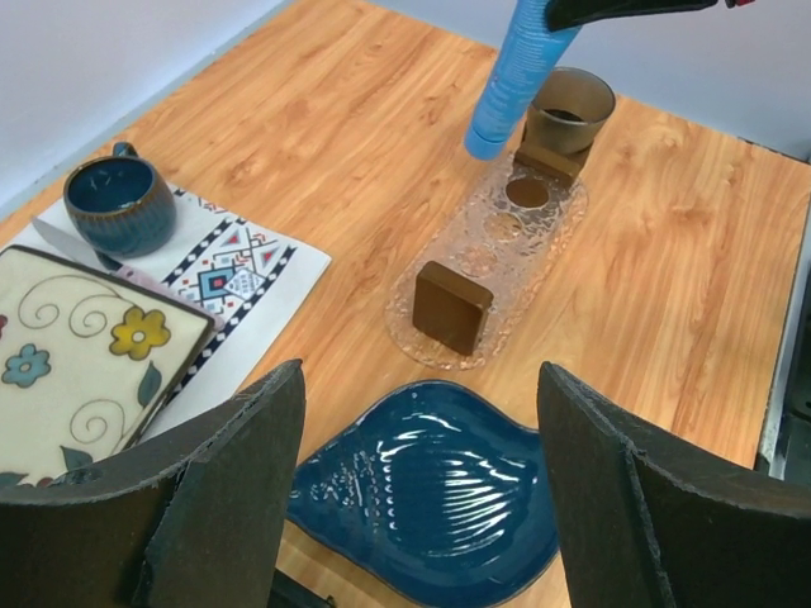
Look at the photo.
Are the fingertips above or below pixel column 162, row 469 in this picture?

The fingertips appear above pixel column 162, row 469 in the picture.

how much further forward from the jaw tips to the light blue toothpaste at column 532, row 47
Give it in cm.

Approx. 21.9 centimetres.

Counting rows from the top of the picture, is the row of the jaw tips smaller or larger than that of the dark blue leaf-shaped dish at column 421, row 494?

The row number is smaller for the jaw tips.

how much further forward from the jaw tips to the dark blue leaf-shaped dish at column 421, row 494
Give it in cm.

Approx. 6.2 centimetres.

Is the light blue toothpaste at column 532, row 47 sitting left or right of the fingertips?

Right for the light blue toothpaste at column 532, row 47.

